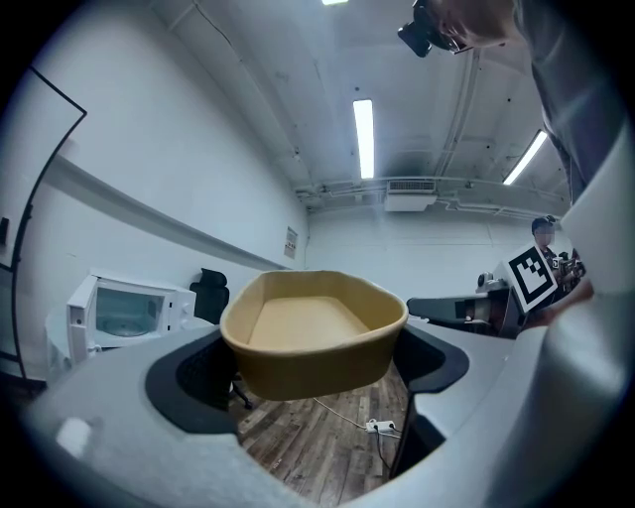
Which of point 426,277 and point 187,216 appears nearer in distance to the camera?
point 187,216

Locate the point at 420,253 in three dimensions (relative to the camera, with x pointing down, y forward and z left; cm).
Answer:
(3.2, 279.3, -216.6)

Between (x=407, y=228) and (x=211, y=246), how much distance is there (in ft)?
11.511

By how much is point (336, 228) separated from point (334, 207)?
54.0 cm

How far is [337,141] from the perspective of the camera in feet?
6.588

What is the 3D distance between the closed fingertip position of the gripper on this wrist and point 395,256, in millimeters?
3257

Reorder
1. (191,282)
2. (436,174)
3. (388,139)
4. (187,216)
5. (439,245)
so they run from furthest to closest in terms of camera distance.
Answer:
(439,245) → (436,174) → (388,139) → (191,282) → (187,216)

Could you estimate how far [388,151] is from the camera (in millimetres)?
2084

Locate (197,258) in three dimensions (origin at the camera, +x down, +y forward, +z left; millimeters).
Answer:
(65, 1269, 1192)

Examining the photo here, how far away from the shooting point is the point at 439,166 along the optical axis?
6.827ft

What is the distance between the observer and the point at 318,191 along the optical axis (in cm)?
291.1

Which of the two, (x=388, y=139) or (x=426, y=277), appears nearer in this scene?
(x=388, y=139)

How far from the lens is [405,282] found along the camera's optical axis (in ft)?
9.048

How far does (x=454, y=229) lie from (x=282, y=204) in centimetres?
372.1

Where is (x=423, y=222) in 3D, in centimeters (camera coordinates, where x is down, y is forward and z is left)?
(-65.3, 290.1, -235.7)

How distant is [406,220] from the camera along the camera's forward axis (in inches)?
118.93

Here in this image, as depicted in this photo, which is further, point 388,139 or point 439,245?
point 439,245

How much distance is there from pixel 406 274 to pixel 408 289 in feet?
1.002

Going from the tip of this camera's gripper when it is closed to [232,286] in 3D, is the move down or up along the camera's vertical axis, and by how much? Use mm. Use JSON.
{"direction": "down", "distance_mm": 374}

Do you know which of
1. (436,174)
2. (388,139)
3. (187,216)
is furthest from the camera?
(436,174)

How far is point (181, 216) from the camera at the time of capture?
981 millimetres

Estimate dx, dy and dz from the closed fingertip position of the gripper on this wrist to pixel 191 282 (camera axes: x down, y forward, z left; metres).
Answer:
(0.241, 1.083, 1.222)

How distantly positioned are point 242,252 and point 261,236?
0.346m

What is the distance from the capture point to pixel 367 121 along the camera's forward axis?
128.7 cm

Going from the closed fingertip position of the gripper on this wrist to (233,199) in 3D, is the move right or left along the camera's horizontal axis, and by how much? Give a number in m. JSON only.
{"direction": "left", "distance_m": 0.961}

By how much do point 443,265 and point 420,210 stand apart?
1257mm

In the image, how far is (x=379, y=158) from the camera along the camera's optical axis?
2248 mm
